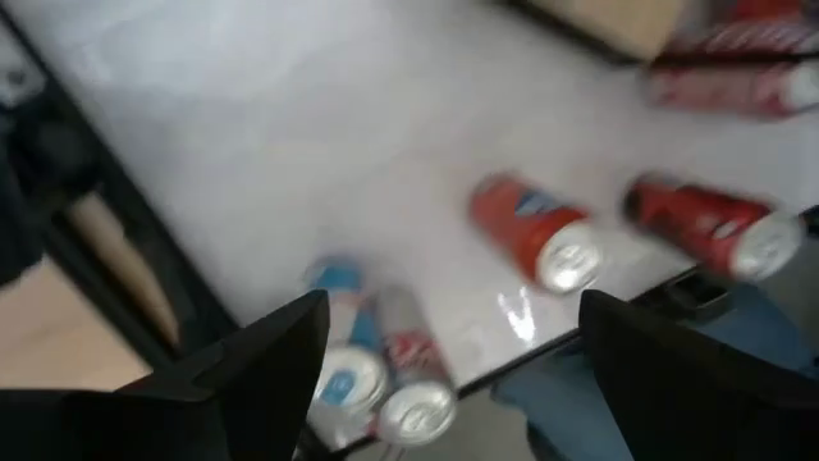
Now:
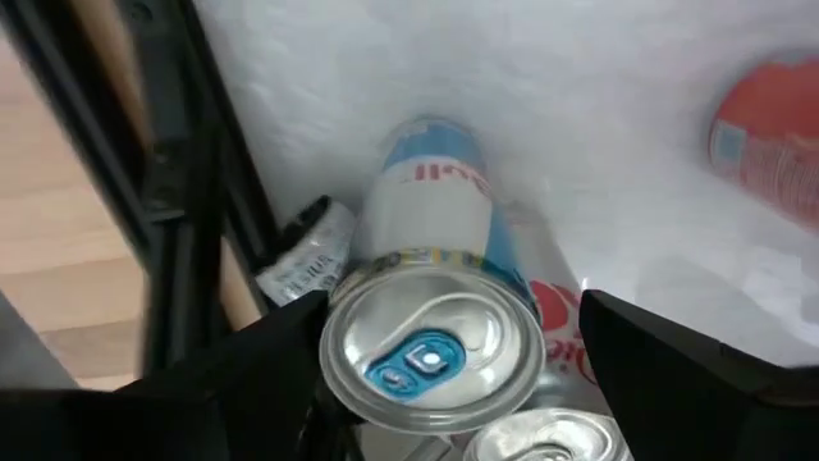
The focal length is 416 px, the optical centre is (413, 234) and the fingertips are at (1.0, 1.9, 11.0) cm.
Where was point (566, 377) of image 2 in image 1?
[417, 371]
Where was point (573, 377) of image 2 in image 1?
[421, 370]
